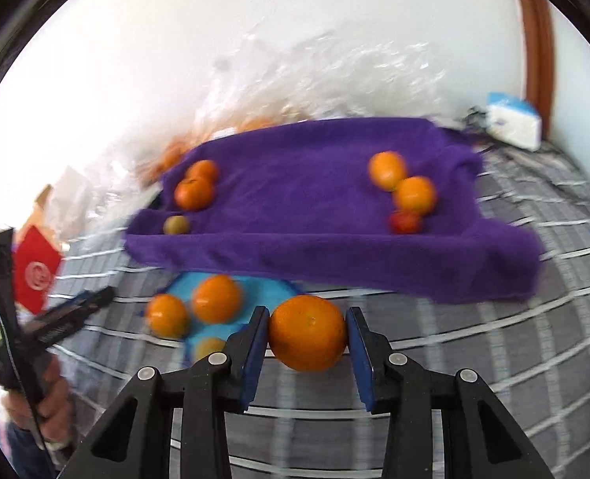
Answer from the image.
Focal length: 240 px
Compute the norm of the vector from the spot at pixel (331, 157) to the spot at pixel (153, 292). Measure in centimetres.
23.8 centimetres
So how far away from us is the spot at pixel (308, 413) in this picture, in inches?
4.1 inches
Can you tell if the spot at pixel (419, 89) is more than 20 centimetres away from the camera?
yes
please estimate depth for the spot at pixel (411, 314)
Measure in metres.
0.130 metres
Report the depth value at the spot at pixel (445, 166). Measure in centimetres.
17.7 centimetres
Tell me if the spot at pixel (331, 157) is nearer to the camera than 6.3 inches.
no
